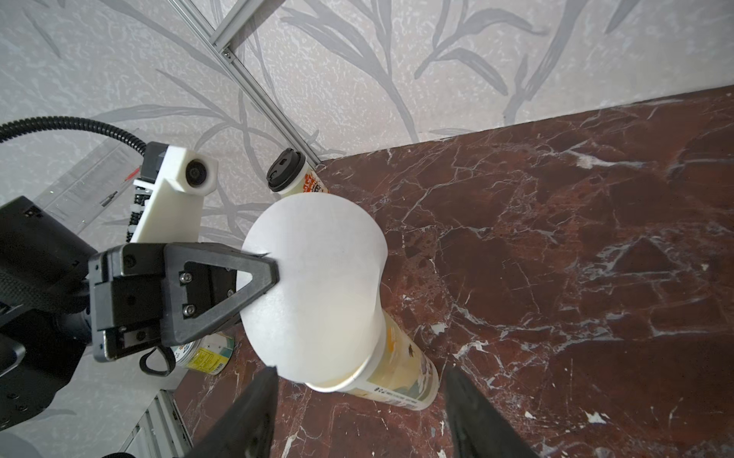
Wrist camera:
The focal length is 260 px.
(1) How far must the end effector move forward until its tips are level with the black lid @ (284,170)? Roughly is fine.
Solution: Roughly 39 cm.
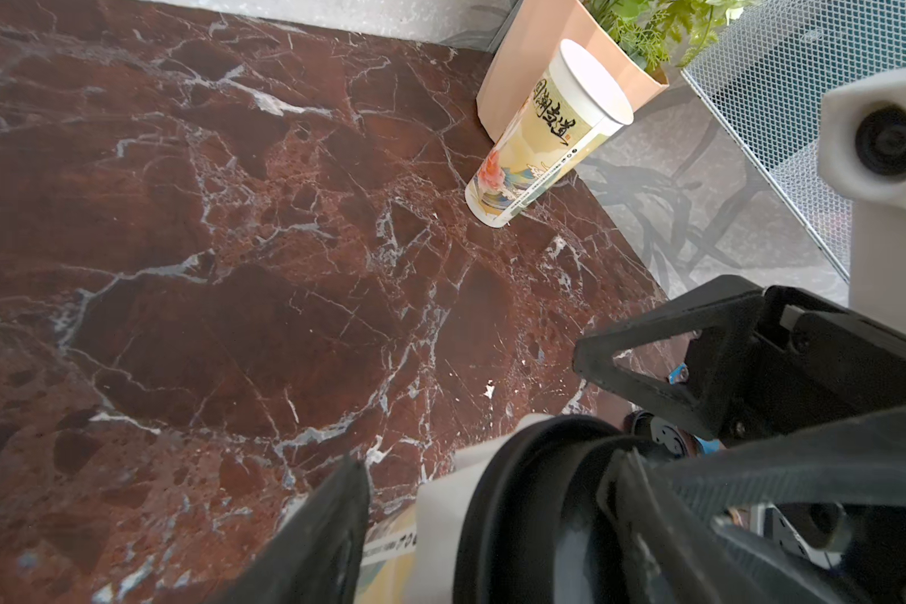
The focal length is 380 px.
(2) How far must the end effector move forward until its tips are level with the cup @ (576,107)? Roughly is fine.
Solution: Roughly 27 cm.
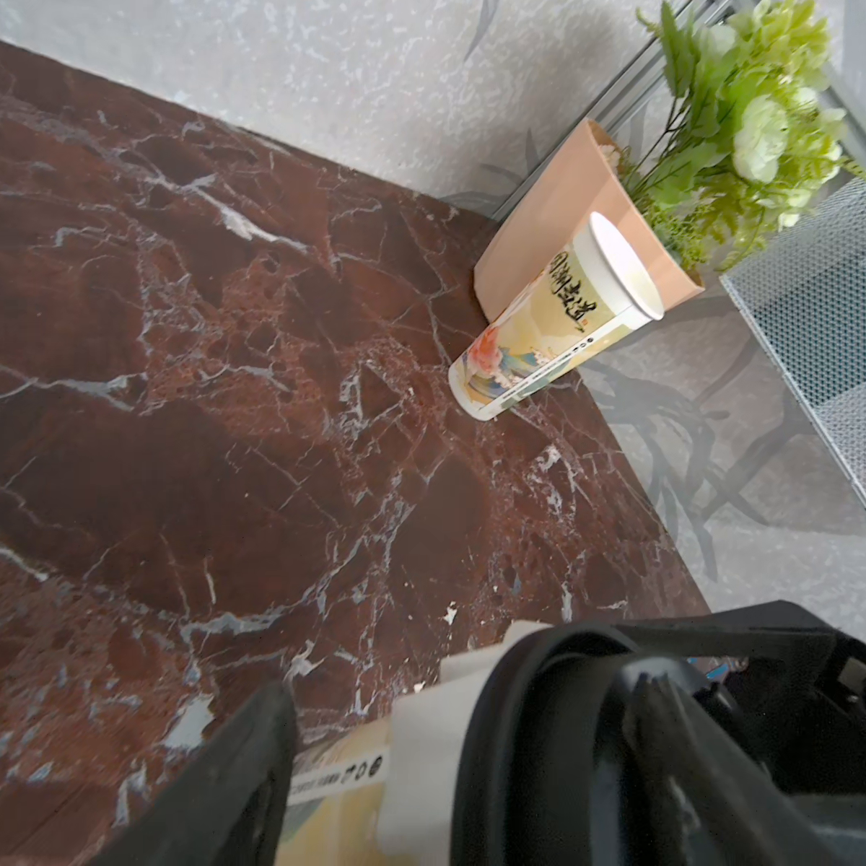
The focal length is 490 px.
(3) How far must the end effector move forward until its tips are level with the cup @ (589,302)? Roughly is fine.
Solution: Roughly 29 cm.
